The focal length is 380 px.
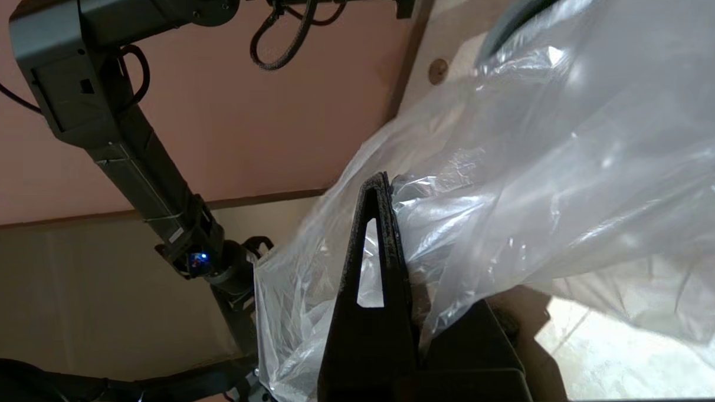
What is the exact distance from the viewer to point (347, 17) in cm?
76.3

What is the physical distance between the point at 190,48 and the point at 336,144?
0.395m

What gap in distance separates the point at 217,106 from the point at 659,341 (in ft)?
2.801

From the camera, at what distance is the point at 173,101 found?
0.685 meters

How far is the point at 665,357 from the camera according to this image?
1.906ft

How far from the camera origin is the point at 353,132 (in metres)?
0.952

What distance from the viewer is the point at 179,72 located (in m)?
0.661

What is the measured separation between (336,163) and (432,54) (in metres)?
0.348

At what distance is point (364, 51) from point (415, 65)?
15.4 centimetres

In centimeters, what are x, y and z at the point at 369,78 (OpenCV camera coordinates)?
(2.6, -28.3, 88.2)

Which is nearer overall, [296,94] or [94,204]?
[94,204]

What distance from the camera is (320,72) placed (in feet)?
2.652

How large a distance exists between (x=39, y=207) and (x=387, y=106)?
0.720 m

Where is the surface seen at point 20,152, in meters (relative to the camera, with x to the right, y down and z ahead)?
(-0.506, -0.072, 0.579)

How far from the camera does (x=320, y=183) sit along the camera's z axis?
0.992 metres

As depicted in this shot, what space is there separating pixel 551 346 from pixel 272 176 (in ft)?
2.268

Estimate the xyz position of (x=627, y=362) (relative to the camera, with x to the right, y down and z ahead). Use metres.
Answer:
(0.450, 0.269, 0.625)

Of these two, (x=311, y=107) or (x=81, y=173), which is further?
(x=311, y=107)

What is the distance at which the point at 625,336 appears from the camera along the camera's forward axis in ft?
2.050

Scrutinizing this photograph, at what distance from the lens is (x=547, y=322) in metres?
0.731
